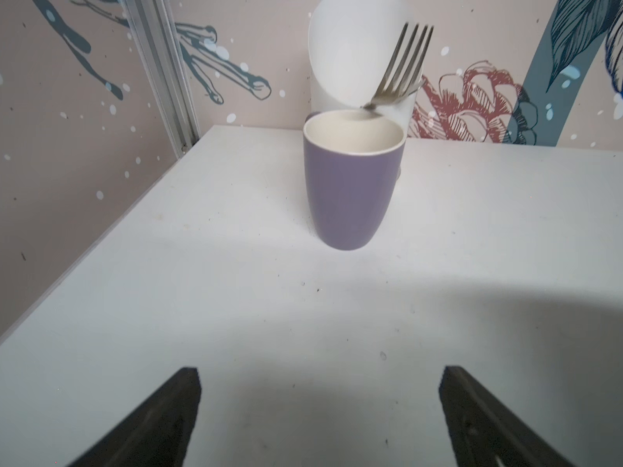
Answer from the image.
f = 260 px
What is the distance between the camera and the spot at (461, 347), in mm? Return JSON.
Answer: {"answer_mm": 187}
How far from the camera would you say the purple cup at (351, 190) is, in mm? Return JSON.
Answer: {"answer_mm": 199}
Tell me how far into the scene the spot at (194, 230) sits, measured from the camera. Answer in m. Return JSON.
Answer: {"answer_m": 0.280}
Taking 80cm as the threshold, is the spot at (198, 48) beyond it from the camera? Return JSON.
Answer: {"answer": false}
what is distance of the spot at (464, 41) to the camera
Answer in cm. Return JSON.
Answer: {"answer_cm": 36.1}
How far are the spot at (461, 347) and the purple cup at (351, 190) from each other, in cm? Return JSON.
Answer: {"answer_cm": 13.5}
